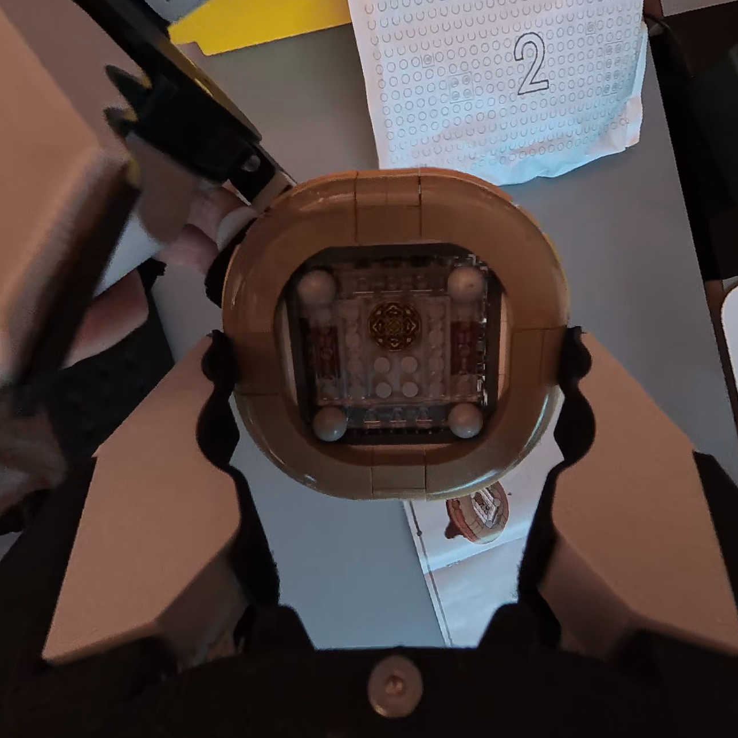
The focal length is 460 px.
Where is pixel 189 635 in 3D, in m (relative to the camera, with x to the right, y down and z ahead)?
(-0.024, 0.036, 0.066)

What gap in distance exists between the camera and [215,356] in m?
0.120

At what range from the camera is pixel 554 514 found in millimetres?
72

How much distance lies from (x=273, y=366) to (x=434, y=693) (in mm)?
93

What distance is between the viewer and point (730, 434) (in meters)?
0.441

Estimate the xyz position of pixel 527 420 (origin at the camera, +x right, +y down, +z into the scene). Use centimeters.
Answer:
(4.5, 1.4, 12.6)

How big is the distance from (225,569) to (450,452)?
7.6 centimetres

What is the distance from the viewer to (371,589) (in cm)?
43.0

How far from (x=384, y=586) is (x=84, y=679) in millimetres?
410

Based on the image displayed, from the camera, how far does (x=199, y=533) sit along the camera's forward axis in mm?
74

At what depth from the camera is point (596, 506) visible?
73 mm

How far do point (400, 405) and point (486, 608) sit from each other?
38.7cm

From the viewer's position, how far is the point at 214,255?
0.175 metres

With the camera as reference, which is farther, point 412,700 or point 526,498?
point 526,498

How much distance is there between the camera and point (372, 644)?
0.434 meters

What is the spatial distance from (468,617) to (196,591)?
440 mm

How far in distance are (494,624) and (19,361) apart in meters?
0.058

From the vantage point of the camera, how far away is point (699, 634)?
2.19 inches

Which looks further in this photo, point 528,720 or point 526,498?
point 526,498

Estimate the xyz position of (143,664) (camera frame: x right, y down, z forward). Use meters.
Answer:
(-0.027, 0.036, 0.059)
